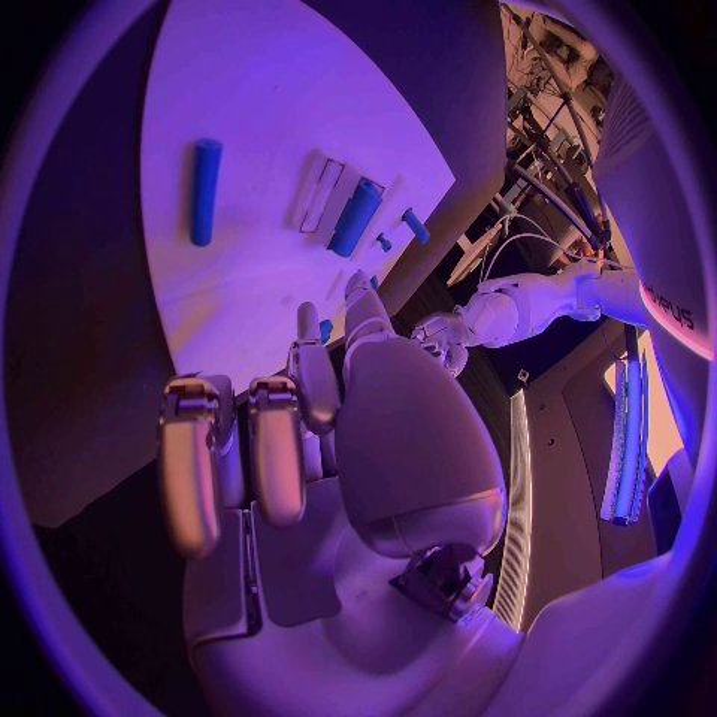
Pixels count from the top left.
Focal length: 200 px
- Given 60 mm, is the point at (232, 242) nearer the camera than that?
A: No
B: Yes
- A: No
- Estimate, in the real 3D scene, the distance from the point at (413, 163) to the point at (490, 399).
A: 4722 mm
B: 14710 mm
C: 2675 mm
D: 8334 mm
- C: 2675 mm
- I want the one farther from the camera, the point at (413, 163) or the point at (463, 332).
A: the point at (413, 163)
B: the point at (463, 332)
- B: the point at (463, 332)
